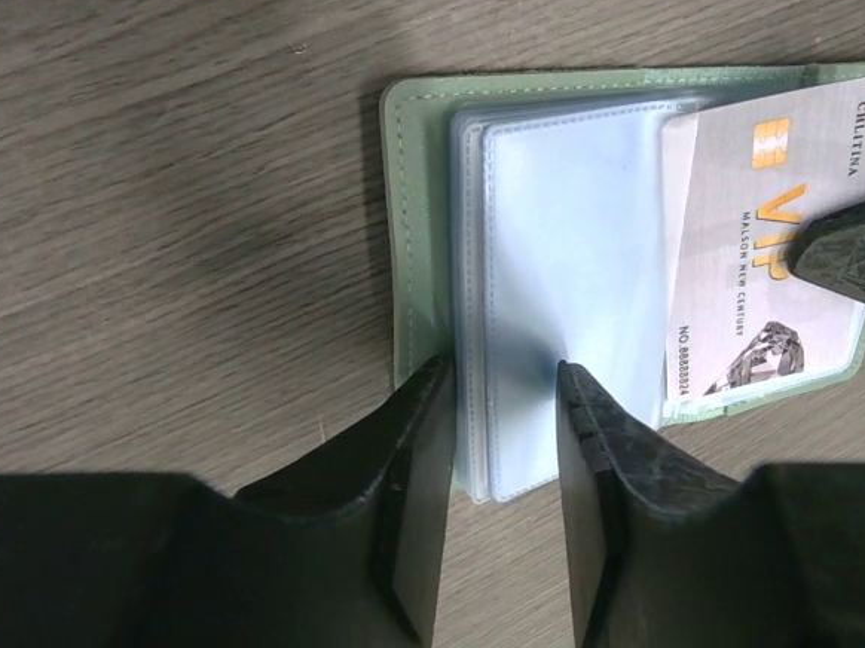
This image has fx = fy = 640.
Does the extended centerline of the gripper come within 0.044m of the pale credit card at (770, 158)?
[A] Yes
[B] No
B
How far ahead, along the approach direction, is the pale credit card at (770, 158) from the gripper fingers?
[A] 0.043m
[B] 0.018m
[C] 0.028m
A
